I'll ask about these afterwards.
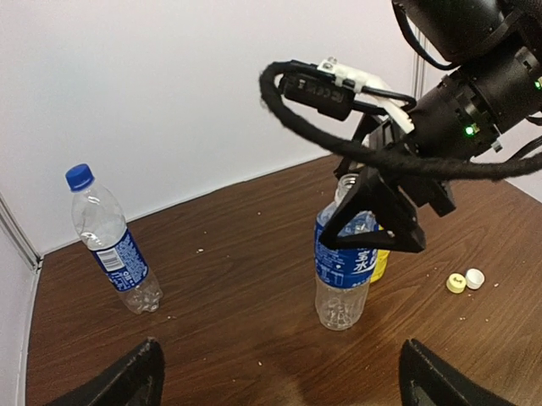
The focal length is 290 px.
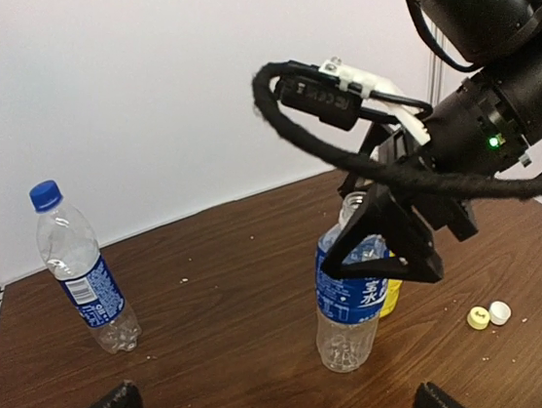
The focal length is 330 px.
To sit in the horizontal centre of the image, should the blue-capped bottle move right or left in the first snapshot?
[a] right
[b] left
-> a
